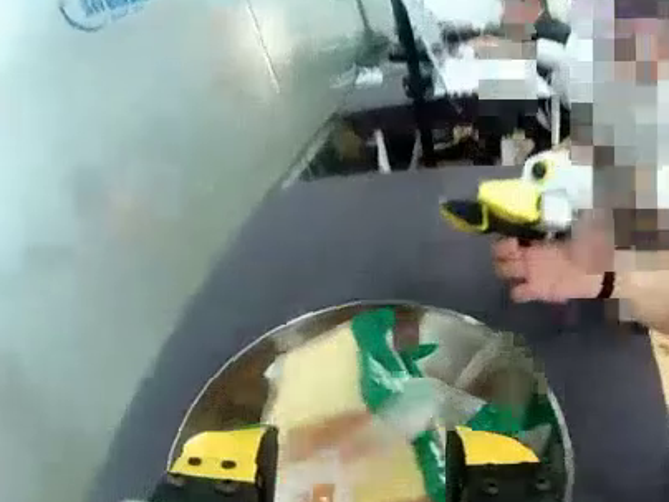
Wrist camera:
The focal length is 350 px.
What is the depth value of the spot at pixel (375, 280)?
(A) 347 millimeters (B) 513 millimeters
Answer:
(B) 513 millimeters
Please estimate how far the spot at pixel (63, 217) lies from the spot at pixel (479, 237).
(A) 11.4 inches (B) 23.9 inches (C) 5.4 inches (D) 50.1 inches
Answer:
(B) 23.9 inches
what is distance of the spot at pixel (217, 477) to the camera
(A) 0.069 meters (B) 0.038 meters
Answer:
(A) 0.069 meters
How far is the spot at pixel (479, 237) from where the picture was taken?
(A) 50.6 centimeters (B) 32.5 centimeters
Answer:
(A) 50.6 centimeters
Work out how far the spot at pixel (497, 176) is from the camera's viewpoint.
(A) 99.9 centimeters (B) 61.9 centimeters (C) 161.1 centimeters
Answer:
(B) 61.9 centimeters
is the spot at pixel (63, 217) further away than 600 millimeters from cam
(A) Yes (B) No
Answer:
(B) No
